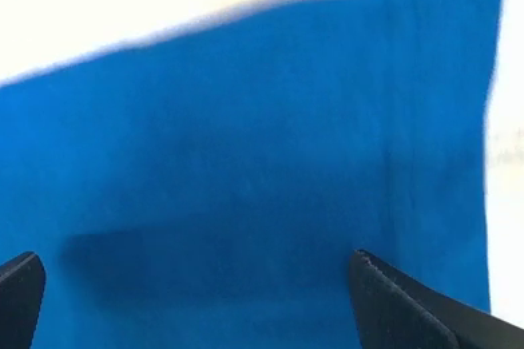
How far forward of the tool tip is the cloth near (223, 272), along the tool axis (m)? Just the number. 0.006
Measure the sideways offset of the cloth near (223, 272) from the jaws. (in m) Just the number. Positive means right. 0.009
